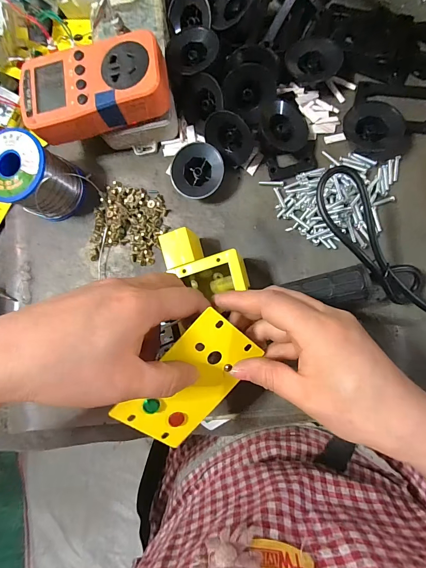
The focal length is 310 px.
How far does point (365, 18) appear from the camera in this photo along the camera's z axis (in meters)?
0.281

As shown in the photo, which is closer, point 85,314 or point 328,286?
point 85,314

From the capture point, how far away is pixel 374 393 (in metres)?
0.160

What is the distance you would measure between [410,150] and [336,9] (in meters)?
0.153

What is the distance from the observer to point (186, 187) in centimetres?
28.4

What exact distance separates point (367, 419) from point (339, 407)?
1.4 centimetres

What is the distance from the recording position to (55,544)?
1070mm

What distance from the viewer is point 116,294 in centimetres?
16.8

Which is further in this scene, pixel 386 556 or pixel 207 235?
pixel 207 235

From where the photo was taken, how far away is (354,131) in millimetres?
262

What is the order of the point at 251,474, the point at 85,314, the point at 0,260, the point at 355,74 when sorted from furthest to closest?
the point at 0,260 > the point at 355,74 > the point at 251,474 > the point at 85,314

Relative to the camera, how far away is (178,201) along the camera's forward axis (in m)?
0.303

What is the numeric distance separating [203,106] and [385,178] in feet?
0.583

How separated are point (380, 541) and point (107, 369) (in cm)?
19.1

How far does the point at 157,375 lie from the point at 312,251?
0.593ft

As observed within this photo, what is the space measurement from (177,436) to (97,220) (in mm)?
217

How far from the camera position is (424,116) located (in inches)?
10.61

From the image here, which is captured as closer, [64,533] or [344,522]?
[344,522]

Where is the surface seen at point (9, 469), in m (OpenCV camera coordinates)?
(-0.786, 0.718, 1.186)

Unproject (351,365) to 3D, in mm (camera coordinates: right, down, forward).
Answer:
(74, 44, 165)

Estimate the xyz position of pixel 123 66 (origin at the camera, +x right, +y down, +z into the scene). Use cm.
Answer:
(-7.4, -17.9, 25.4)

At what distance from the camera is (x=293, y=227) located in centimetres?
28.1

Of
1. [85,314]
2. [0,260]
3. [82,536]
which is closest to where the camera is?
[85,314]
